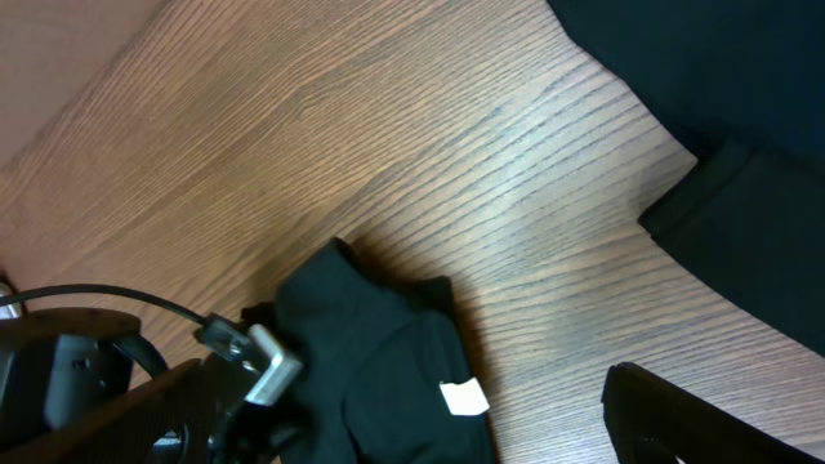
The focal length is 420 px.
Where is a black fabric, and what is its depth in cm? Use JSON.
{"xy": [717, 59], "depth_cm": 24.8}
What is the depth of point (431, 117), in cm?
33.1
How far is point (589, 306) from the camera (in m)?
0.306
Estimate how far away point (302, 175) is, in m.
0.383
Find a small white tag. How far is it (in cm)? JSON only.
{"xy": [465, 398], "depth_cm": 31.4}
